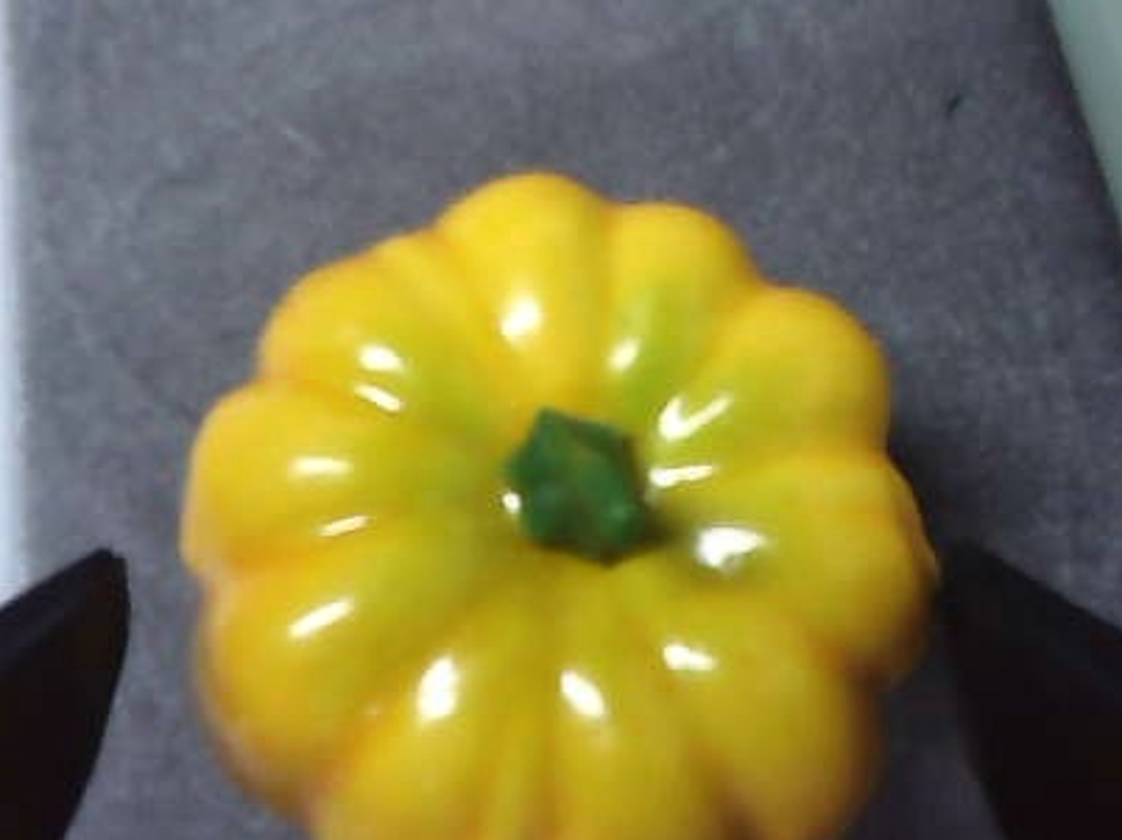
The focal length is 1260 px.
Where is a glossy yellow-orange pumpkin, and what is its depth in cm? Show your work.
Location: (556, 553)
Opposite edges: (191, 474), (916, 648)
Apparent size = √((916 - 191)² + (648 - 474)²) = 746 px
Physical size ≈ 7.2 cm
Depth = focal length · physical size / apparent size = 1260 · 7.2 / 746 = 12.2 cm
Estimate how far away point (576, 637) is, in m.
0.114
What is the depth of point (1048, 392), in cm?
17.6
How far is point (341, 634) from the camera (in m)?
0.112
